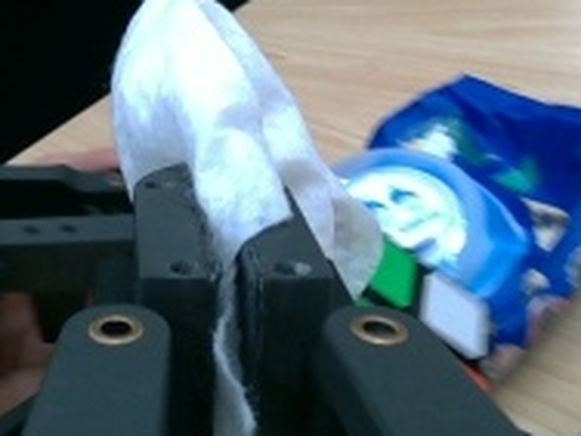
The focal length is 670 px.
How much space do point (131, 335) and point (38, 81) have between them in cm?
104.6

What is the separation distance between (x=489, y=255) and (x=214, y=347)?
0.213 metres

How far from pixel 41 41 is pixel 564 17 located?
803mm

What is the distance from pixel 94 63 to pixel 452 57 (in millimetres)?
793

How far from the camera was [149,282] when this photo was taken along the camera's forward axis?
76 mm

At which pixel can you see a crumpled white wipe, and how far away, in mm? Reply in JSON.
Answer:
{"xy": [199, 103], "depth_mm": 99}

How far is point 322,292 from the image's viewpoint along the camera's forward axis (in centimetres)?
7.9

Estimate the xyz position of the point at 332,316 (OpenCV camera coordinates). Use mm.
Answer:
(4, 11, 77)

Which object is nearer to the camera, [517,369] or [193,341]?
[193,341]

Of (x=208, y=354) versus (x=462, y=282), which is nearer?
(x=208, y=354)

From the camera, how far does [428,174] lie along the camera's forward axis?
11.97 inches

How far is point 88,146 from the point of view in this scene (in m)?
0.489

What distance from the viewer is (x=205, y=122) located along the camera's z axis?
0.097 metres

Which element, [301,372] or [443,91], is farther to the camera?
[443,91]

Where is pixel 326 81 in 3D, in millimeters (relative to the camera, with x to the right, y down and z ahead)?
(22, -92, 463)

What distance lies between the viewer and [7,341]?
195 millimetres

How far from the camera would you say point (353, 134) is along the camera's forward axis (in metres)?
0.404

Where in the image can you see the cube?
[400, 276]

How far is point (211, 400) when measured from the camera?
84 mm

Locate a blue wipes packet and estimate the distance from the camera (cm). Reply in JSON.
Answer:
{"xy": [499, 196], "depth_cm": 30.5}
